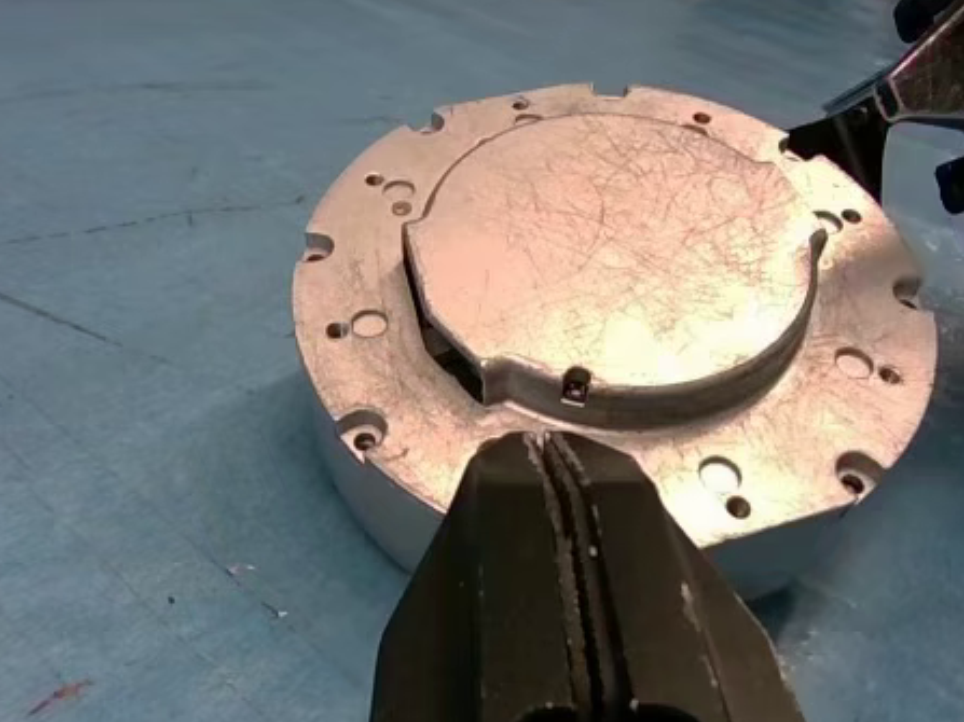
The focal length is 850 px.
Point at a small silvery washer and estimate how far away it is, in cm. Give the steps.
Position in the image: (620, 270)
Edges: (293, 309), (934, 361)
Apparent size = sqrt((934 - 293)^2 + (361 - 309)^2) = 643 px
Physical size: about 9.7 cm
Distance from the camera = focal length * physical size / apparent size = 850 * 9.7 / 643 = 12.8 cm
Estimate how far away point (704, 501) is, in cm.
11.1
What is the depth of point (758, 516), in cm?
11.0
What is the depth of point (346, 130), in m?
0.268
